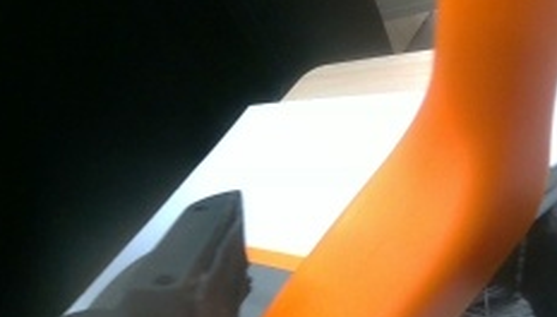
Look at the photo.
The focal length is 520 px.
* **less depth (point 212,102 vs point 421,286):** point 421,286
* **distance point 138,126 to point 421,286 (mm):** 1021
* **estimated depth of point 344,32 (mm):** 1257
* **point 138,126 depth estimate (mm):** 1054
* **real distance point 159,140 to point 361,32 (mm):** 557
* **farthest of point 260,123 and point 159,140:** point 159,140
